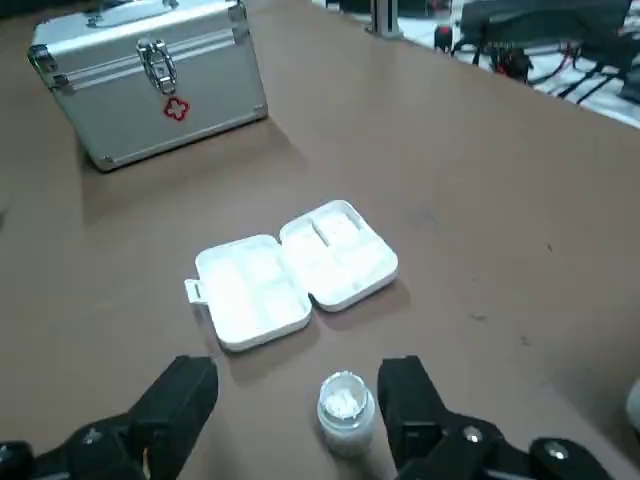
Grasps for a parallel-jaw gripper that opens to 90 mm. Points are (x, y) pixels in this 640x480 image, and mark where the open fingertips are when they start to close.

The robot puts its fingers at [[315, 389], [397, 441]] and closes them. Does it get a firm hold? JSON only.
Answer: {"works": true}

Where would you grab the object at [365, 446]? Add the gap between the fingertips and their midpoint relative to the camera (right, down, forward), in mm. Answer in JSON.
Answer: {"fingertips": [[304, 430], [393, 412]], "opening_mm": 54, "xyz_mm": [15, 106, 229]}

